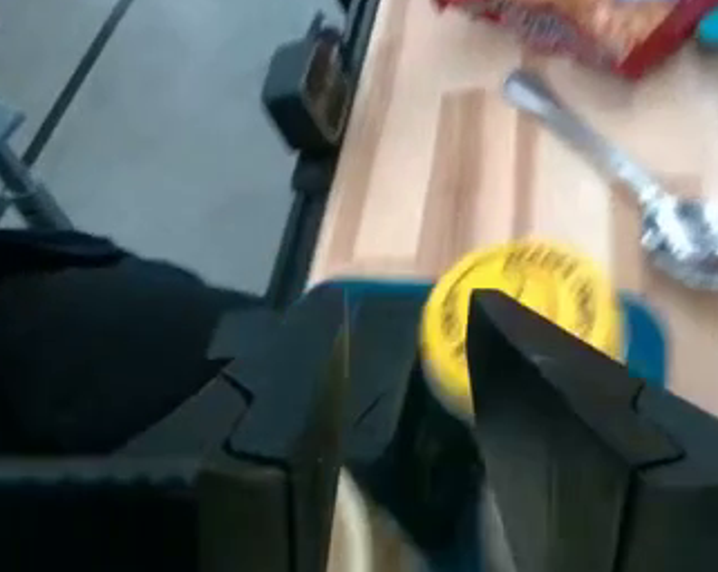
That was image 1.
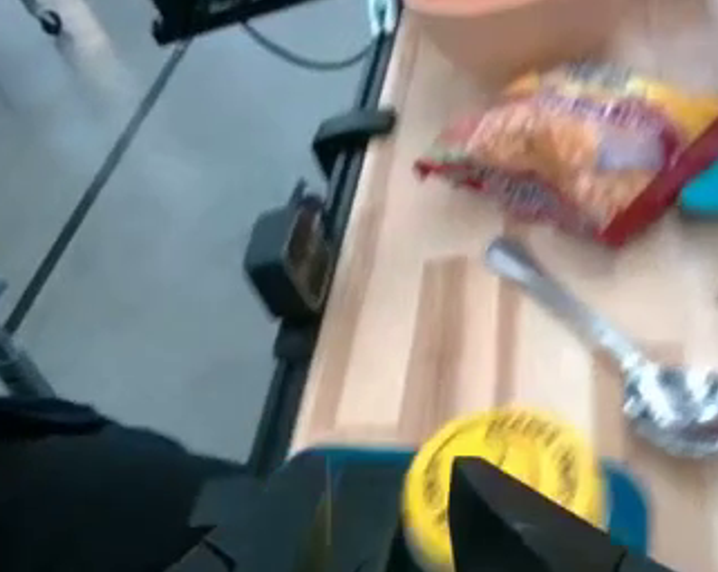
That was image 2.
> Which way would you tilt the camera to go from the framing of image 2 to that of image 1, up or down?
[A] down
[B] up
[A]
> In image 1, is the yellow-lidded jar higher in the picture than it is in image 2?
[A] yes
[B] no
[A]
